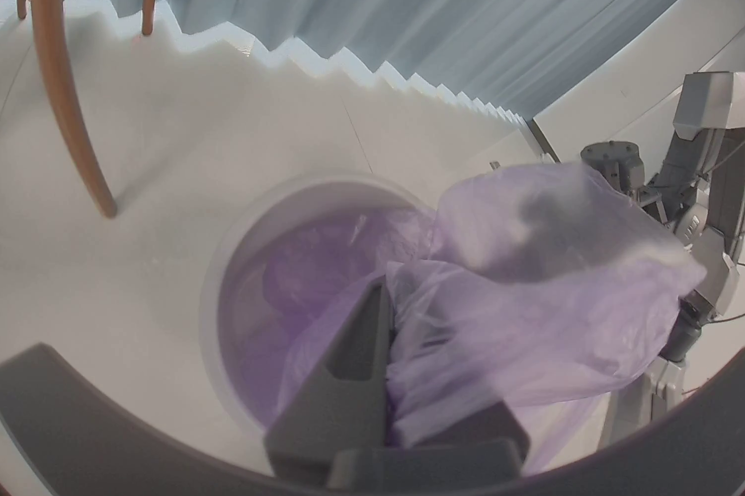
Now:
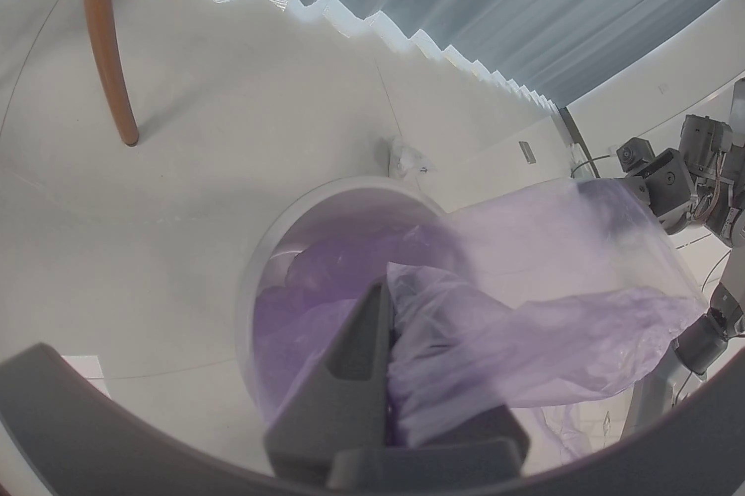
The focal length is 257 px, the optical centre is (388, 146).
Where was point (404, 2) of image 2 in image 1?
[368, 38]
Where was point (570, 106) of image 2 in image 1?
[537, 117]
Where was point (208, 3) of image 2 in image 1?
[173, 55]
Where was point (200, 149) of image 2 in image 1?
[178, 212]
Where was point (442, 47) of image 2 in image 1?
[407, 77]
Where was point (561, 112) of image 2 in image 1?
[529, 124]
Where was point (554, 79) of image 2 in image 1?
[520, 93]
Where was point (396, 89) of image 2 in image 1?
[364, 127]
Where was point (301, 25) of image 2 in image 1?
[267, 70]
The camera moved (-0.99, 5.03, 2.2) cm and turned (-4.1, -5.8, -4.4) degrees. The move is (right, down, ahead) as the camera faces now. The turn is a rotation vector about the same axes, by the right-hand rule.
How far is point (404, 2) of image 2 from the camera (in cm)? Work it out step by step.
Same point in image 1: (368, 38)
Lens distortion: too large to triangulate
Depth ≈ 76.9 cm
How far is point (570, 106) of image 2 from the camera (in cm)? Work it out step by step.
Same point in image 1: (537, 117)
Lens distortion: too large to triangulate
Depth ≈ 205.2 cm
